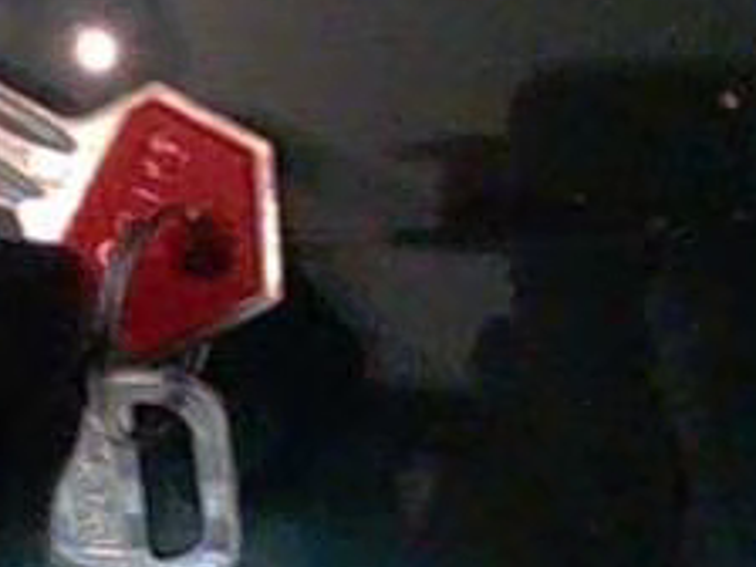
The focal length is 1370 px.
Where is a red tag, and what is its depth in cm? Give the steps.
Pixel: (210, 264)
Endpoints: (127, 113), (232, 322)
Size in the image = sqrt((232 - 127)**2 + (322 - 113)**2) = 234 px
True size ~ 2.1 cm
Depth = focal length * true size / size in the image = 1370 * 2.1 / 234 = 12.3 cm
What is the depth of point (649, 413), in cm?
12.2
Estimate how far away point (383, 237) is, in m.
0.126
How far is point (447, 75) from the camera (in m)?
0.124
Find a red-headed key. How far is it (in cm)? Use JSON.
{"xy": [143, 160], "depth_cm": 12.2}
